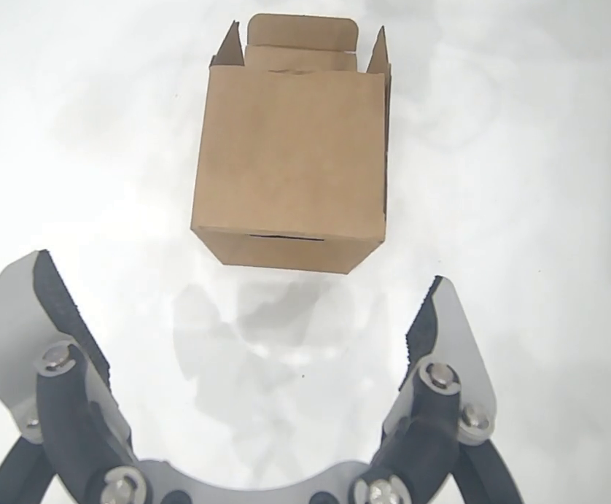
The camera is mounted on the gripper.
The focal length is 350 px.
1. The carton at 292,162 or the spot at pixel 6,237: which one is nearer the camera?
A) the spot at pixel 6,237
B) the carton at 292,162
B
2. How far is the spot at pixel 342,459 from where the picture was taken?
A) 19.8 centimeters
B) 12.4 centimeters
A
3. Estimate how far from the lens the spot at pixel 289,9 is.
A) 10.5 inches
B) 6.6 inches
A
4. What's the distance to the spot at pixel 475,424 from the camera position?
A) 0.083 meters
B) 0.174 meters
A
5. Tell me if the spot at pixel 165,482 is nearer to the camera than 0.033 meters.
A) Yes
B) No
B
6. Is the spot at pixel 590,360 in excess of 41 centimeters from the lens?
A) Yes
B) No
B
